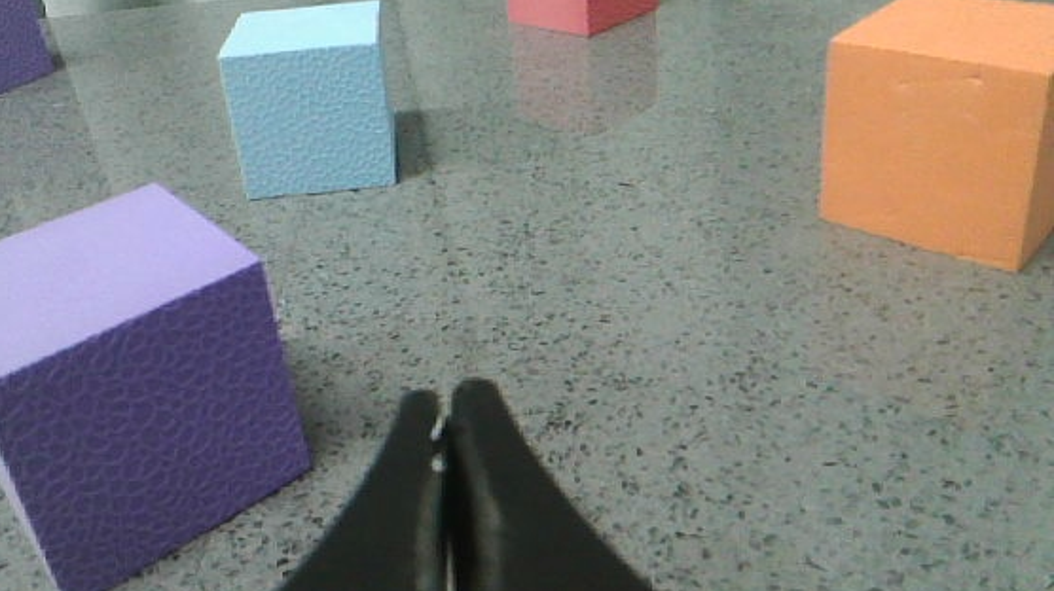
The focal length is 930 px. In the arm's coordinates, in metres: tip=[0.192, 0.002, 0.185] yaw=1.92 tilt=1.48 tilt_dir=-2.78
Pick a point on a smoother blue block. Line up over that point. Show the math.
Smoother blue block: at (302, 71)
Where the gripper would land: below the picture
Gap right in the picture ≈ -0.060 m
Gap up in the picture ≈ 0.247 m
Picture right, in the arm's axes = (cos(yaw), sin(yaw)) = (cos(1.92), sin(1.92)) = (-0.342, 0.940)
Picture up, in the arm's axes = (-sin(yaw), cos(yaw)) = (-0.940, -0.342)
Move = gap right · picture right + gap up · picture up = -0.060 · (-0.342, 0.940) + 0.247 · (-0.940, -0.342) = (-0.212, -0.141) m
Target = tip + move = (0.192, 0.002) + (-0.212, -0.141) = (-0.020, -0.139) m
Distance to move = √((-0.212)² + (-0.141)²) = 0.255 m
Lined up before the move (within 0.02 m)? 0.255 ≥ 0.02, so no
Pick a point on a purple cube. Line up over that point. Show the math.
Purple cube: at (109, 336)
Where the gripper would land: below the picture
Gap right in the picture ≈ -0.073 m
Gap up in the picture ≈ 0.066 m
Picture right, in the arm's axes = (cos(yaw), sin(yaw)) = (cos(1.92), sin(1.92)) = (-0.342, 0.940)
Picture up, in the arm's axes = (-sin(yaw), cos(yaw)) = (-0.940, -0.342)
Move = gap right · picture right + gap up · picture up = -0.073 · (-0.342, 0.940) + 0.066 · (-0.940, -0.342) = (-0.037, -0.091) m
Target = tip + move = (0.192, 0.002) + (-0.037, -0.091) = (0.155, -0.089) m
Distance to move = √((-0.037)² + (-0.091)²) = 0.098 m
Lined up before the move (within 0.02 m)? 0.098 ≥ 0.02, so no
